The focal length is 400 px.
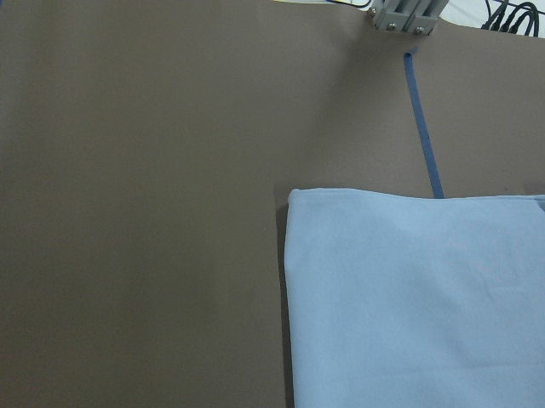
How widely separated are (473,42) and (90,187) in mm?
437

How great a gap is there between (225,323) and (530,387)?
236mm

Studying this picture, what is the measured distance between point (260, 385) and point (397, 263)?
143 millimetres

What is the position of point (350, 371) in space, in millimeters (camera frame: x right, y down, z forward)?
(54, 116, 278)

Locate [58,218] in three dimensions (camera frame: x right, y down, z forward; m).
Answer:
(-0.155, 0.009, 0.286)

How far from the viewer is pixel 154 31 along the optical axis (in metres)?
0.374

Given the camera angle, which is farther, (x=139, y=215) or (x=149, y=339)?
(x=139, y=215)

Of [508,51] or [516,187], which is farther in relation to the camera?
[508,51]

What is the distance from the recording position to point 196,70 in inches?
14.36

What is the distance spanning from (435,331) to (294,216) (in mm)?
140

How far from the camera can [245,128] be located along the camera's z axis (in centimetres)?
34.9

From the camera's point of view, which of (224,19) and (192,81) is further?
(224,19)

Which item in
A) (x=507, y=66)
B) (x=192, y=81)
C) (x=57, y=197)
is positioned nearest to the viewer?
(x=57, y=197)

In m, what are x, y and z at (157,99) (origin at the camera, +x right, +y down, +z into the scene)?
(-0.101, -0.093, 0.344)

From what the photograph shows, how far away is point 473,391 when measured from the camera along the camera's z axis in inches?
11.39

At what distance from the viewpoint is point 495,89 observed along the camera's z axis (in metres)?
0.430

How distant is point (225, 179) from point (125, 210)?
0.264 feet

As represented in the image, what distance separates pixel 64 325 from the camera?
0.258 meters

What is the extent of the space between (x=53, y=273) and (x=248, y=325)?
0.454 feet

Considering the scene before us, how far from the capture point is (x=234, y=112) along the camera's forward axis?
1.160ft

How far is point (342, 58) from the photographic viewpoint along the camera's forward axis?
0.406m

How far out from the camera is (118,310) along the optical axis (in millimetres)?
268

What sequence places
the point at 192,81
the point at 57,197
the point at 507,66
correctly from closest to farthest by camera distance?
the point at 57,197, the point at 192,81, the point at 507,66
